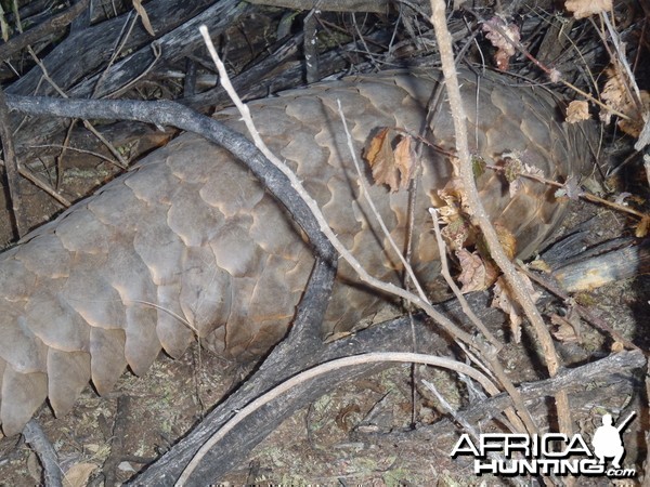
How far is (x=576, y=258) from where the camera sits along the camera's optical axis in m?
2.41

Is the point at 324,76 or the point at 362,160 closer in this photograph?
the point at 362,160

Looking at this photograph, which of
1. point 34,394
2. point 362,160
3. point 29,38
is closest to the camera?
point 34,394

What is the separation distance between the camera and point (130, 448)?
2080 mm

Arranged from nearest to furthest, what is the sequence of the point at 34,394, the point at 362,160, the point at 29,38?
the point at 34,394 < the point at 362,160 < the point at 29,38

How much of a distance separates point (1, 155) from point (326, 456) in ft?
5.56

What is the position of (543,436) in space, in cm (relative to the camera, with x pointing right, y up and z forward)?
(47, -41, 167)

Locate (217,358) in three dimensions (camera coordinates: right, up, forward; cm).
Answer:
(-32, -34, 230)

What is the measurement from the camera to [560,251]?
8.26 feet

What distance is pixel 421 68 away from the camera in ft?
8.61

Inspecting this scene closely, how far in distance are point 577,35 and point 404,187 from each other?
1.25m

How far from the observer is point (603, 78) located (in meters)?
2.88

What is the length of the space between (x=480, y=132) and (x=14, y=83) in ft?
5.53

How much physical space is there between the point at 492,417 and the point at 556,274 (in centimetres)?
62

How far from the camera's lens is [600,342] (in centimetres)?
224

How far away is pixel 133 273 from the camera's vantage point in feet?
6.46

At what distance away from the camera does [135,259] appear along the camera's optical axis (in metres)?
1.98

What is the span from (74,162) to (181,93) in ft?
1.75

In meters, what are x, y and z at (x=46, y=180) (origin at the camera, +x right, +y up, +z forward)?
(-1.07, 0.24, 3.01)

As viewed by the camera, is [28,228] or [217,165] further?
[28,228]

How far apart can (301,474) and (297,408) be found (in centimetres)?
18

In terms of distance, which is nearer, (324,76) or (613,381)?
(613,381)

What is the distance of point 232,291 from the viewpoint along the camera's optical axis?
6.72 ft
